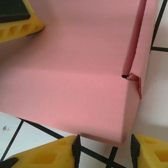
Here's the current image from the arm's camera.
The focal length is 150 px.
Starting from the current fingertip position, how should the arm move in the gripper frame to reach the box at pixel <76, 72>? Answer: 2.0 centimetres to the left; 3.6 centimetres up; 2.9 centimetres forward
